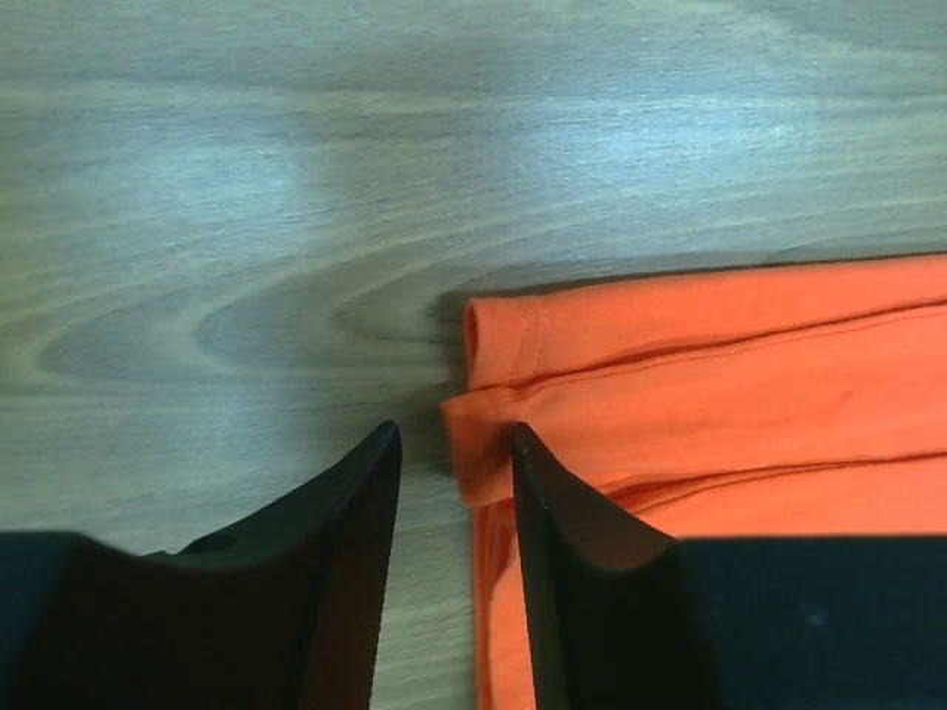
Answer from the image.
How far would the fingers have to move in a straight line to touch the orange cloth near [764, 400] (inches)? Return JSON. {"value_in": 3.6}
